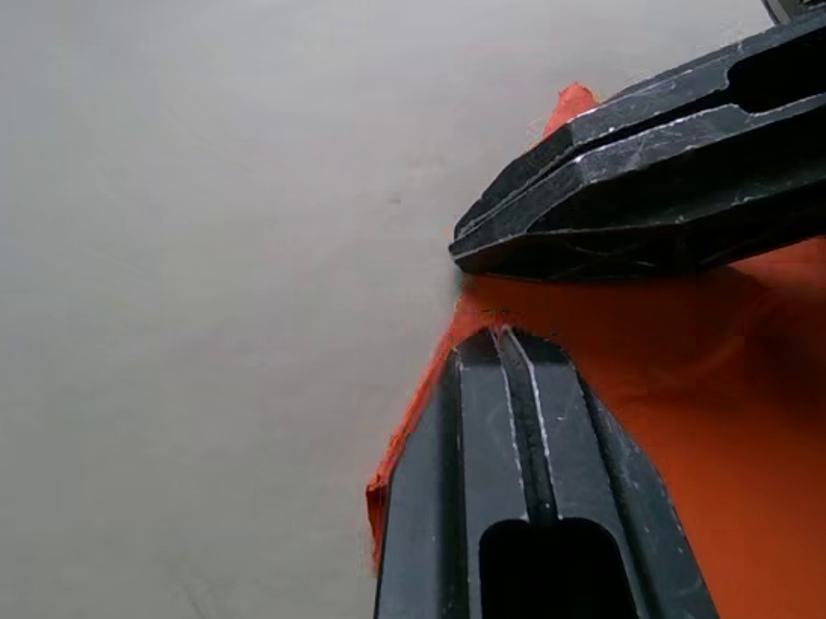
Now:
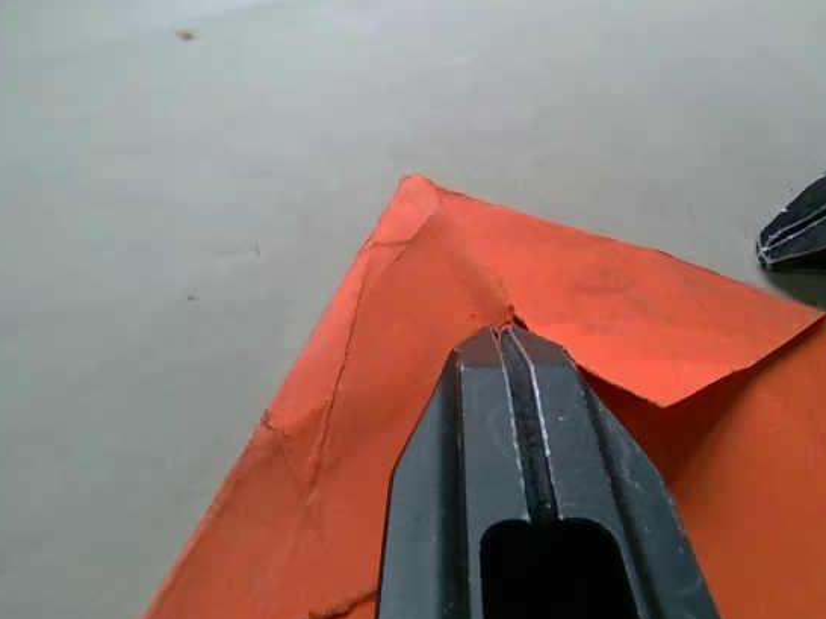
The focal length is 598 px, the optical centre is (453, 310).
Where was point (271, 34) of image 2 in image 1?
out of view
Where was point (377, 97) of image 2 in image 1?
[528, 28]
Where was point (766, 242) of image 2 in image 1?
moved
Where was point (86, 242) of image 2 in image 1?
[306, 159]
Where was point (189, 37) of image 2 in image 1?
out of view
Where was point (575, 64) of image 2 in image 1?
out of view
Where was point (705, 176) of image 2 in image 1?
out of view
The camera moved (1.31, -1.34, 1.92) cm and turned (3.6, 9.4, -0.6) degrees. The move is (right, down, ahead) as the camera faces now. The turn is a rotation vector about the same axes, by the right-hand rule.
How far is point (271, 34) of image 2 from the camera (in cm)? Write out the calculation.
Same point in image 1: out of view, so can't triangulate
Depth by eye ≈ 15.6 cm
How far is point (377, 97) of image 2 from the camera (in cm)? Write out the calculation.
Same point in image 1: (528, 28)
Lens distortion: small
Corrected for the turn = (528, 28) rotated by (-3.6, -9.4, 0.6) degrees = (431, 75)
Disparity in x = 431 − 377 = 54 px
Pixels from centre = 431 − 453 = -22 px
Depth = (focal length × move right − pixels from centre × move ahead) ÷ disparity = (598 × 1.31 − (-22) × 1.92) ÷ 54 = (783.38 − (-42.24)) ÷ 54 = 825.62 ÷ 54 = 15.3 cm
